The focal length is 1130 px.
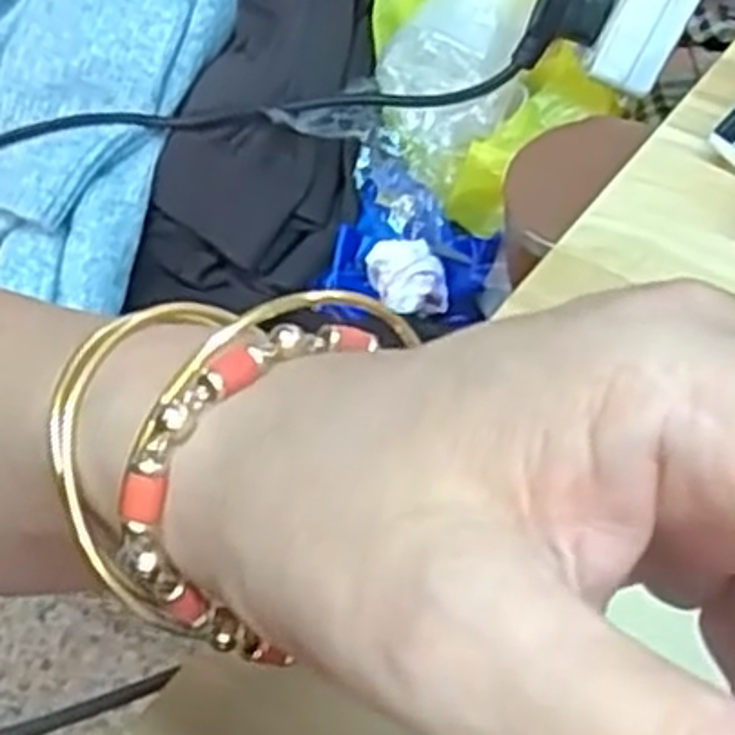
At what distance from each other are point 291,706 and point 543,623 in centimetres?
23.2

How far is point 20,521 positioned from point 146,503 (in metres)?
0.07

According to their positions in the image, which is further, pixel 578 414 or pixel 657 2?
pixel 657 2

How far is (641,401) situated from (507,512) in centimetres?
2.1

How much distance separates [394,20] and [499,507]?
527 millimetres

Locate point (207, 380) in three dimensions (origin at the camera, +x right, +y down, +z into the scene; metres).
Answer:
(-0.024, 0.002, 0.180)

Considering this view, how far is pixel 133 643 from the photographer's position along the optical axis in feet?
3.82

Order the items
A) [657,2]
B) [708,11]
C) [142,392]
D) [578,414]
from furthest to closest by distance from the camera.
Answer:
[708,11]
[657,2]
[142,392]
[578,414]

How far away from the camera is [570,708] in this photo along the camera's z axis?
0.12 m

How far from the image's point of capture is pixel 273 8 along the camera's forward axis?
25.80 inches

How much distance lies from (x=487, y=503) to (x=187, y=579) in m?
0.07

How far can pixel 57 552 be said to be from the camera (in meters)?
0.24

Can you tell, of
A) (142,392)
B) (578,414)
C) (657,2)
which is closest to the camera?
(578,414)

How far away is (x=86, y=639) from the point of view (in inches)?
46.26

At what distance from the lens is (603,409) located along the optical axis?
13.4 centimetres

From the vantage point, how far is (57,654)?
1179mm

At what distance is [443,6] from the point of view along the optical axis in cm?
60.8

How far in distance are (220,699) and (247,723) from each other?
12mm

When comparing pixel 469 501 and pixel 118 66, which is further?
pixel 118 66

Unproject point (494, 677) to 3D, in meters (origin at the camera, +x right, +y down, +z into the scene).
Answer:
(0.014, 0.034, 0.126)

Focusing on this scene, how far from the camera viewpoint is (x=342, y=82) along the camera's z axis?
0.60 metres

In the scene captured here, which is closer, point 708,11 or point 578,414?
point 578,414

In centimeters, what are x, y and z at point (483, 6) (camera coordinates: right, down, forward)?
(6.2, -19.4, 59.0)
